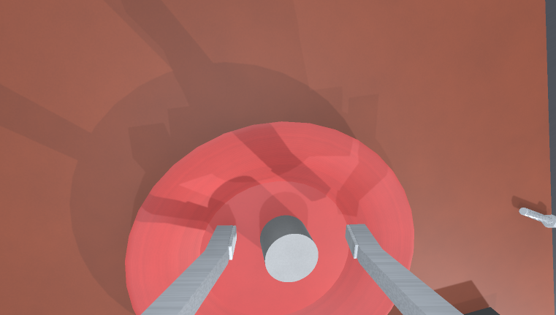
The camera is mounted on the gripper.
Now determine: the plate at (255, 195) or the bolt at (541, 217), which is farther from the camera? the bolt
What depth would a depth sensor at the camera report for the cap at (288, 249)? 0.158 meters
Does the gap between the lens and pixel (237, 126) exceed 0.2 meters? no
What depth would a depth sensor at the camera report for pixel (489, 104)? 0.192 meters
